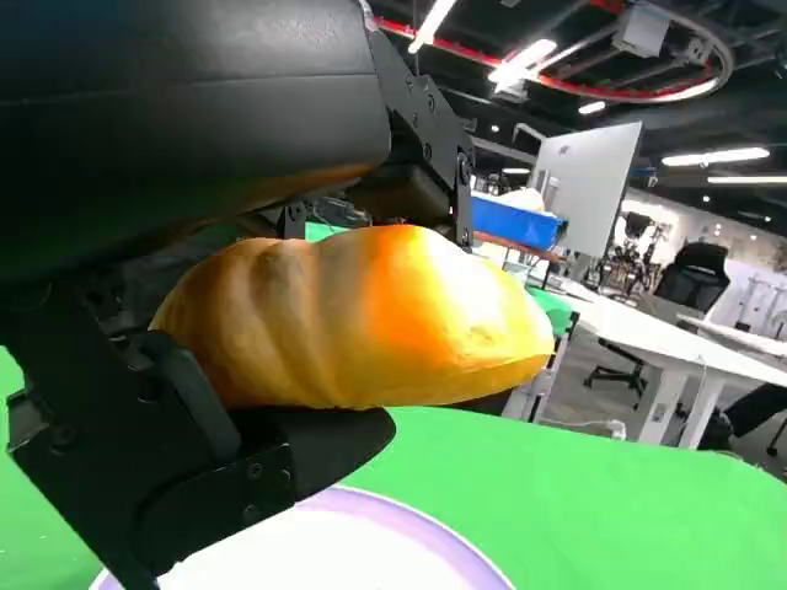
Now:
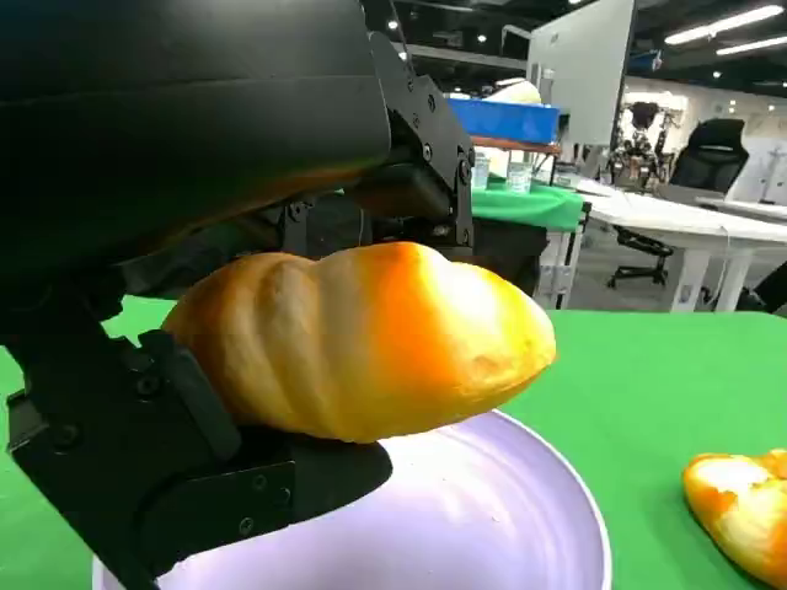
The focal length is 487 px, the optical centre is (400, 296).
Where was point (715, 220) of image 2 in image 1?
[693, 346]
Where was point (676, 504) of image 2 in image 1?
out of view
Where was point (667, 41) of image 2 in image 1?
[663, 161]
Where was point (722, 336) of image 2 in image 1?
[691, 477]
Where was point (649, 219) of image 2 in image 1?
[631, 336]
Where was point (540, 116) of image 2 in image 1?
[541, 224]
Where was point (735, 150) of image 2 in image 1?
[718, 274]
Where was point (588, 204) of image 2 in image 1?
[576, 314]
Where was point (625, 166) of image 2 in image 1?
[613, 268]
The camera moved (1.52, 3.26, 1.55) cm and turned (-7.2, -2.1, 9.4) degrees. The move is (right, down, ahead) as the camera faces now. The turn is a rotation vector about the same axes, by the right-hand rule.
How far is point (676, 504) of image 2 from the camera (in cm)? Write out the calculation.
In image 1: out of view, so can't triangulate
Depth ≈ 24.5 cm
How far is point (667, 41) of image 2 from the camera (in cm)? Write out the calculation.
In image 1: (663, 161)
Lens distortion: small
With the camera's turn undone = (663, 161) rotated by (7.2, 2.1, -9.4) degrees = (668, 42)
Shift in x = 668 - 667 = 1 px, too small to triangulate
Depth ≈ 486.5 cm
